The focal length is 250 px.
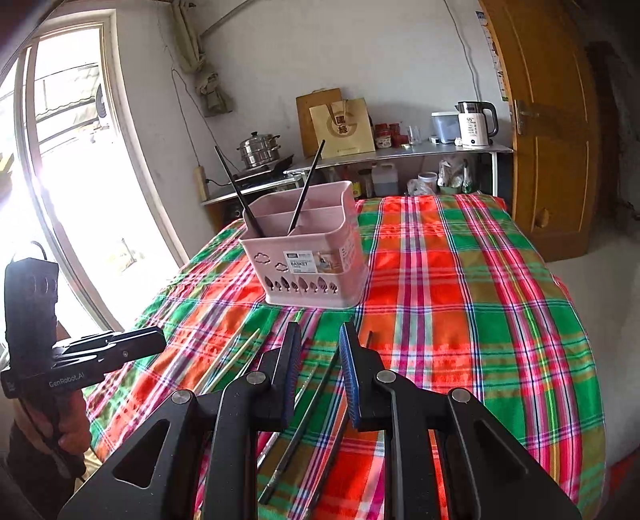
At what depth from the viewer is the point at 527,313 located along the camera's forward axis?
0.207m

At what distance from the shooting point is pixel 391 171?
4.506 ft

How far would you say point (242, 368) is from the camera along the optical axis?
0.890 ft

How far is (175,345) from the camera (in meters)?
0.332

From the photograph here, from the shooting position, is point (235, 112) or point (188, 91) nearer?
point (188, 91)

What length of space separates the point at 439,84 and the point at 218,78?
1.559 meters

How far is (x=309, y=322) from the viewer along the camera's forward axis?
31.0cm

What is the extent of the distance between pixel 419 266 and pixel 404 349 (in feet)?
0.490

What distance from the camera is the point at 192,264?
0.570 meters

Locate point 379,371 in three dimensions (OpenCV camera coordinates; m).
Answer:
(0.023, 0.038, 0.084)

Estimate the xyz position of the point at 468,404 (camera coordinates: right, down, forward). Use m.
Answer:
(0.049, 0.044, 0.060)

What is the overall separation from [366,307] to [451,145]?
1226mm

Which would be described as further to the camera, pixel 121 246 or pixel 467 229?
pixel 121 246

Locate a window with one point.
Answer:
(68, 160)

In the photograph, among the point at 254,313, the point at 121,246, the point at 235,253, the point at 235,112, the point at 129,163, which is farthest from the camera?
the point at 121,246

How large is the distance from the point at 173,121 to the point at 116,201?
0.714 m

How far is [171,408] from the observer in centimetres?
5.8

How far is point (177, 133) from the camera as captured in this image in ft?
3.940
